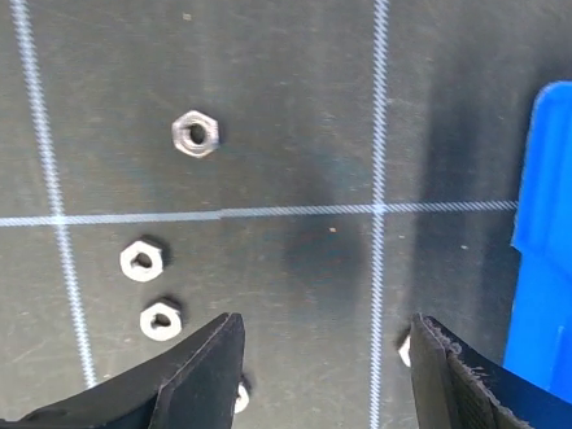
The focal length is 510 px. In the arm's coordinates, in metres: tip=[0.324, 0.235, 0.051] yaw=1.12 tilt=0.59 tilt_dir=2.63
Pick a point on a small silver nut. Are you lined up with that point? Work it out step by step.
Small silver nut: pixel (195, 131)
Going straight down, the gripper lands at: (322, 291)
Gap right in the picture: about -0.040 m
Gap up in the picture: about 0.056 m
Picture right, in the arm's axes = (cos(yaw), sin(yaw)) = (cos(1.12), sin(1.12)) = (0.436, 0.900)
Picture up, in the arm's axes = (-sin(yaw), cos(yaw)) = (-0.900, 0.436)
Move = gap right * picture right + gap up * picture up = -0.040 * (0.436, 0.900) + 0.056 * (-0.900, 0.436) = (-0.068, -0.012) m
New position = tip + move = (0.324, 0.235) + (-0.068, -0.012) = (0.256, 0.223) m
Distance to move = sqrt((-0.068)^2 + (-0.012)^2) = 0.069 m
Lined up (within 0.02 m)? 0.069 >= 0.02, so no
